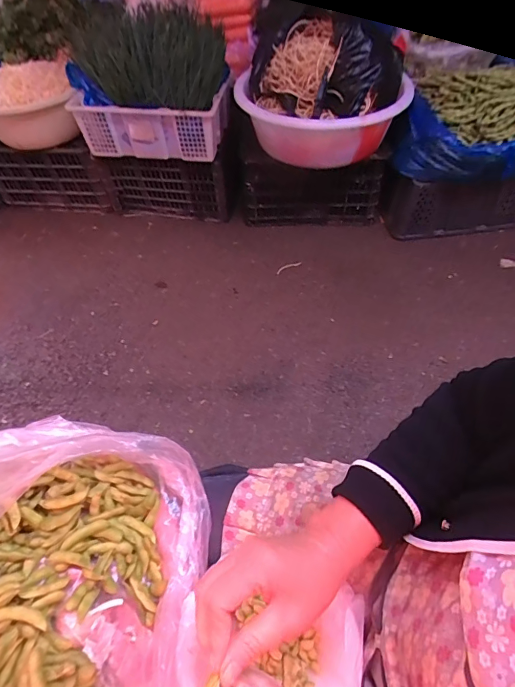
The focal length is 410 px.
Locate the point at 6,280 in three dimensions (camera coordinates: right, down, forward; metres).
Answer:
(-0.871, -0.219, 1.430)

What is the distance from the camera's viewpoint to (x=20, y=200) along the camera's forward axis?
168.5cm

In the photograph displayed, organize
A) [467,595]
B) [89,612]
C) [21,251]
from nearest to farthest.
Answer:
[467,595] < [89,612] < [21,251]

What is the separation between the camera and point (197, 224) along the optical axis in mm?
1525

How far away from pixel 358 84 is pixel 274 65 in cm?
26.9

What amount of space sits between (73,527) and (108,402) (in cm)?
69.5

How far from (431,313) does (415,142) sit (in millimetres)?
547

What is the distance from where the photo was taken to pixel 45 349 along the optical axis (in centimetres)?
125.6

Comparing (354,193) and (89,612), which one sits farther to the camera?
(354,193)

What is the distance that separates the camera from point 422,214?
141.3 cm

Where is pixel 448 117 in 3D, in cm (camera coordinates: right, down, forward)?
(62.3, -73.7, 131.8)

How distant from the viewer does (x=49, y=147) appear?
1.476 meters

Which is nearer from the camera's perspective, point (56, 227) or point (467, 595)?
point (467, 595)

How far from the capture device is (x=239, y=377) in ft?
3.724

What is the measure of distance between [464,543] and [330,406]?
0.781m

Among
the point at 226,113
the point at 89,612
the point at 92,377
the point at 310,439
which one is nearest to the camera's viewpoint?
the point at 89,612

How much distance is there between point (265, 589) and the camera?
0.974ft

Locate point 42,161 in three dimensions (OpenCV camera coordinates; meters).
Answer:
(-0.807, -0.683, 1.530)

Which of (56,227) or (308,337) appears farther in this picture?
(56,227)

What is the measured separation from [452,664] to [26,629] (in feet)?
1.200

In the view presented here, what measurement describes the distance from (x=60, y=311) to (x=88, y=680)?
114.8cm

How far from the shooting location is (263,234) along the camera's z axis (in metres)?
1.493

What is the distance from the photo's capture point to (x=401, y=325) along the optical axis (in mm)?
1221
